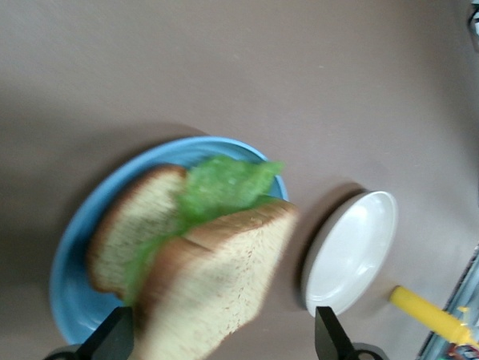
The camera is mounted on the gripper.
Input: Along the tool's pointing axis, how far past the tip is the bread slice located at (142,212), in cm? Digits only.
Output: 4.9
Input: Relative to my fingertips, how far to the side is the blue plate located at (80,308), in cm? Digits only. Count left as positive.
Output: 10.3
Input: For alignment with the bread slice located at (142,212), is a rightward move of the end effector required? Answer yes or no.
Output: no
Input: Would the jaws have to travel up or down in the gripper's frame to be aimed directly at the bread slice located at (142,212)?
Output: up
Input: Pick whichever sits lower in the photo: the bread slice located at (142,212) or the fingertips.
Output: the fingertips
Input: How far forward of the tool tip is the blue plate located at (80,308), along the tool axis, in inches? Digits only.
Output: 1.9
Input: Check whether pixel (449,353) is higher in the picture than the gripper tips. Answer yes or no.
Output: no
